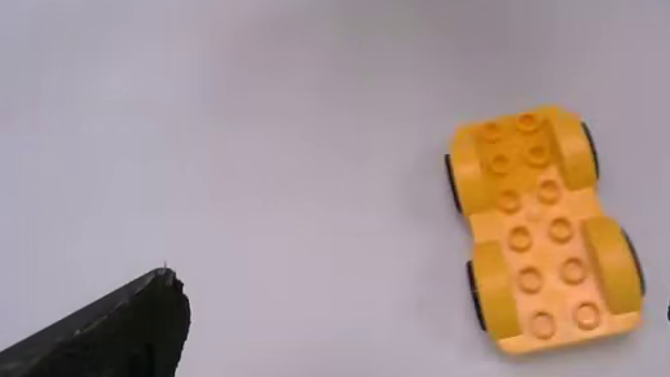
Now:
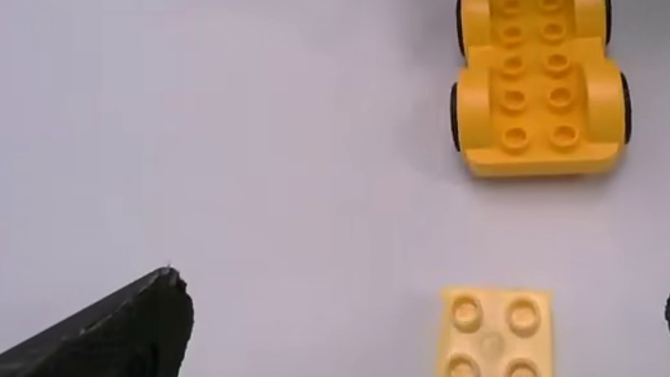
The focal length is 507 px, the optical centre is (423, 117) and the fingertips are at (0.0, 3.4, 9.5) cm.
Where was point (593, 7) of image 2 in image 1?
[579, 153]
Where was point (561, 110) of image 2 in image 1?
[578, 284]
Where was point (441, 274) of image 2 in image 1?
out of view
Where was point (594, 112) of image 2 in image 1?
[609, 281]
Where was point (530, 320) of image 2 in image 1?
out of view
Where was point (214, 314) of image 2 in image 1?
out of view
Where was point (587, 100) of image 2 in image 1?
[600, 268]
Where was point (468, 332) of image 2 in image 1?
out of view
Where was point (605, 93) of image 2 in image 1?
[616, 260]
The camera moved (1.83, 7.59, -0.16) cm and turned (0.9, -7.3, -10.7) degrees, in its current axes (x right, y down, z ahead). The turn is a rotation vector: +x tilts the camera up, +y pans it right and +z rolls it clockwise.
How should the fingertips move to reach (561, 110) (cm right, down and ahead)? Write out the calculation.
Match in image 1: (578, 284)
Lens distortion: small
With the camera's turn undone = (578, 284) rotated by (-0.9, 7.3, 10.7) degrees = (616, 334)
Parallax in y = 334 - 110 = 224 px
Pixels from centre = 334 - 117 = 217 px
Depth = (focal length * move down - pixels from centre * move ahead) / parallax = (507 * 7.59 - 217 * (-0.16)) / 224 = (3848.13 - (-34.72)) / 224 = 3882.85 / 224 = 17.3 cm
Right of the camera = (x - centre x) * depth / focal length = (561 - 423) * 17.3 / 507 = 4.7 cm
Down from the camera = (y - centre y) * depth / focal length = (110 - 117) * 17.3 / 507 = -0.2 cm
From the fingertips = (right, down, depth) - fingertips = (4.7, -0.2, 17.3) - (0.0, 3.4, 9.5) = (4.7, -3.6, 7.8) cm
Between the fingers? no
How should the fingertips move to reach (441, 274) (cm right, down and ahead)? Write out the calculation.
Match in image 1: out of view, so can't triangulate
Estimated depth ≈ 17.2 cm
Right of the camera = (x - centre x) * depth / focal length = (441 - 423) * 17.2 / 507 = 0.6 cm
Down from the camera = (y - centre y) * depth / focal length = (274 - 117) * 17.2 / 507 = 5.3 cm
From the fingertips = (right, down, depth) - fingertips = (0.6, 5.3, 17.2) - (0.0, 3.4, 9.5) = (0.6, 1.9, 7.7) cm
Between the fingers? no
